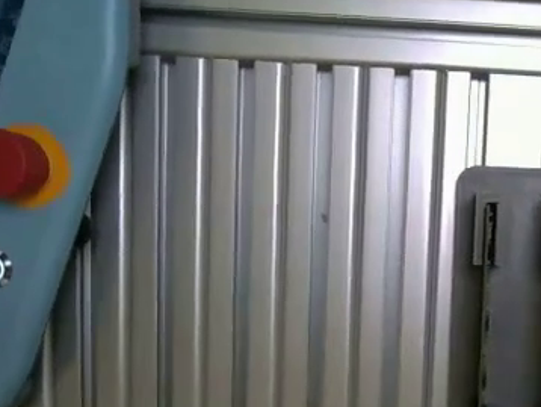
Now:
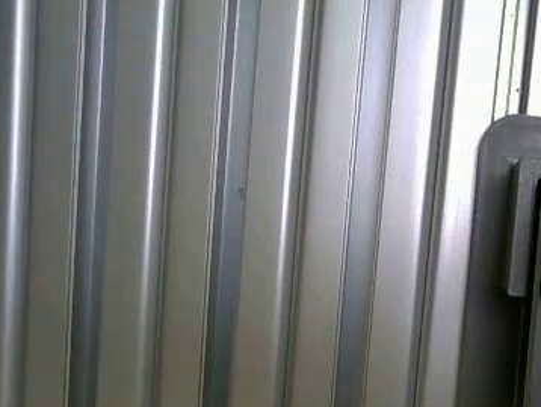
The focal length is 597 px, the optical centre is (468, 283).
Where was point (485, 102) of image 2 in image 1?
[461, 159]
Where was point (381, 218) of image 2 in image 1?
[405, 227]
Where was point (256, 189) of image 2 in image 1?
[334, 214]
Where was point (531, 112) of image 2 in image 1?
[487, 163]
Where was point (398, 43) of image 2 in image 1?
[410, 128]
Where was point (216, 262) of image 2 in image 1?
[314, 256]
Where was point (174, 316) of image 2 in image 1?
[291, 287]
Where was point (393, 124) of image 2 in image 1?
[409, 174]
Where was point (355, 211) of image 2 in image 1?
[390, 223]
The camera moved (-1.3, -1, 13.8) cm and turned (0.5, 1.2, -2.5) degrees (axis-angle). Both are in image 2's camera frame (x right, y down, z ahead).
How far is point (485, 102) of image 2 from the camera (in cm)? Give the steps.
In image 1: (461, 159)
Lens distortion: small
Without the rotation = (461, 159) rotated by (-0.5, -1.2, 2.5) degrees = (454, 164)
Disparity in y = 164 - 102 = 62 px
Pixels from centre = 164 - 283 = -119 px
Depth = (focal length * move down - pixels from centre * move ahead) / disparity = (597 * (-1) - (-119) * 13.8) / 62 = (-597 - (-1642.2)) / 62 = 1045.2 / 62 = 16.9 cm
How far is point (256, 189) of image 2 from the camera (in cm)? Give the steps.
In image 1: (334, 214)
Lens distortion: small
Without the rotation = (334, 214) rotated by (-0.5, -1.2, 2.5) degrees = (324, 213)
Disparity in x = 324 - 256 = 68 px
Pixels from centre = 324 - 468 = -144 px
Depth = (focal length * move right - pixels from centre * move ahead) / disparity = (597 * (-1.3) - (-144) * 13.8) / 68 = (-776.1 - (-1987.2)) / 68 = 1211.1 / 68 = 17.8 cm
